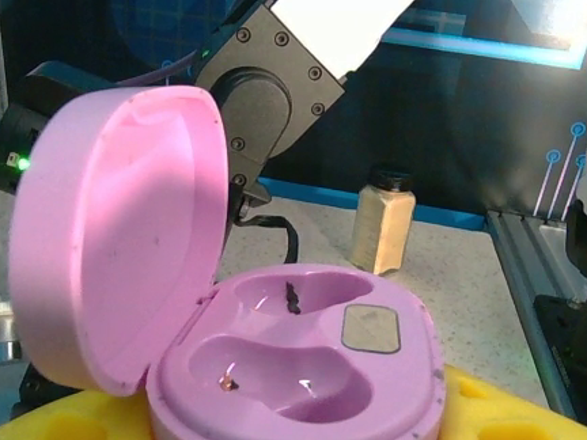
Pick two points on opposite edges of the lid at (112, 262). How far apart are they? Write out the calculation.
Physical span ~ 3.6 cm
Endpoints: (97, 388), (135, 89)
Span in pixels = sqrt((135 - 97)**2 + (388 - 89)**2) = 301 px
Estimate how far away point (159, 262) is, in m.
0.084
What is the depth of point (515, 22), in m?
0.619
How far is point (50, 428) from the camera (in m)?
0.067
